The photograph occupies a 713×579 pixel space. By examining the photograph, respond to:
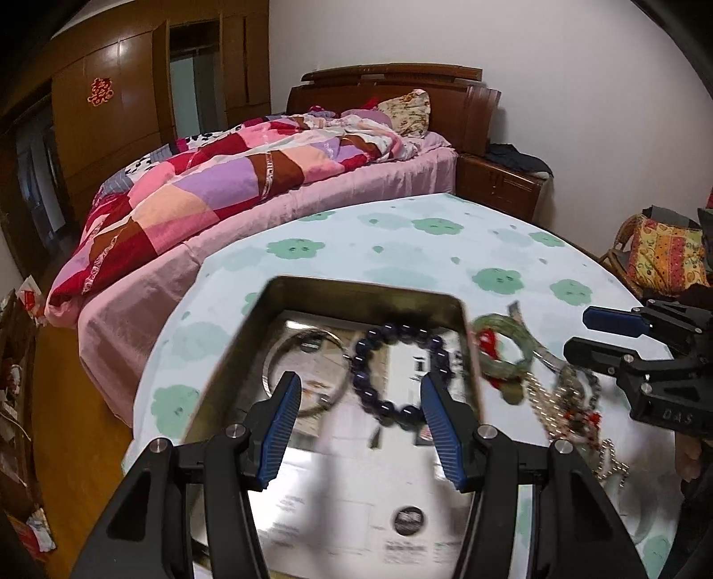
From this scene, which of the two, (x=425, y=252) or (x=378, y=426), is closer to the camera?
(x=378, y=426)

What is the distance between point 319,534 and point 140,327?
2.321 feet

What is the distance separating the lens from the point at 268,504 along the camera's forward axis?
11.7cm

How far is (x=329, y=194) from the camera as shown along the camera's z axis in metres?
0.888

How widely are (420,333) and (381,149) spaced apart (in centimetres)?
117.2

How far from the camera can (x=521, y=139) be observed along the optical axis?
129.2cm

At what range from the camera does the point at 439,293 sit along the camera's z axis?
191 millimetres

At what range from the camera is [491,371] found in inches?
7.23

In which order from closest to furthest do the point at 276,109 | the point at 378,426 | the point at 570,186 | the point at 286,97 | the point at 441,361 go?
the point at 378,426
the point at 441,361
the point at 570,186
the point at 286,97
the point at 276,109

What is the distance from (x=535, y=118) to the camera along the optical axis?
1132 mm

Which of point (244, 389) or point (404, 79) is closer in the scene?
point (244, 389)

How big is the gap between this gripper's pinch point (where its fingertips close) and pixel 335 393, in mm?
56

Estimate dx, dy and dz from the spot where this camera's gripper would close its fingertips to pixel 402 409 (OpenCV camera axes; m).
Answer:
(0.027, 0.029, 0.032)

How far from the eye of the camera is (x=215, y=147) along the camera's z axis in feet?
2.759

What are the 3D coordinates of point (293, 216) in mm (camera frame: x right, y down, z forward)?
(-206, -284, 806)

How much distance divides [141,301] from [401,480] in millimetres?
708

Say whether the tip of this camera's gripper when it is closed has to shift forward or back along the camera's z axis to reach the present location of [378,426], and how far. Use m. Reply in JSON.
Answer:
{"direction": "forward", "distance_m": 0.031}

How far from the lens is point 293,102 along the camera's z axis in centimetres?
210.1

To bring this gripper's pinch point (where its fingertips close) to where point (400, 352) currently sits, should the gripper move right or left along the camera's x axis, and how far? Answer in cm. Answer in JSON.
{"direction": "right", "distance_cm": 3.2}

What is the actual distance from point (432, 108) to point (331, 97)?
0.961m

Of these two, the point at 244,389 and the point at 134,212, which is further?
the point at 134,212

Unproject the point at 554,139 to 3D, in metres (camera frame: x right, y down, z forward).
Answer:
(1.205, -1.039, 1.128)

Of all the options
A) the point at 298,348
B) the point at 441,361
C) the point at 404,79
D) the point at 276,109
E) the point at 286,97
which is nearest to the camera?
the point at 441,361

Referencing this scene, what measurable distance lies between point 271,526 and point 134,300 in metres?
0.672

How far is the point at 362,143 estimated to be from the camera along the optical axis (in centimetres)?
109.8

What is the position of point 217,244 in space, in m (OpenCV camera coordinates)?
(-0.384, -0.170, 0.657)

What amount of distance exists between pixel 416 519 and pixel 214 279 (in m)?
0.281
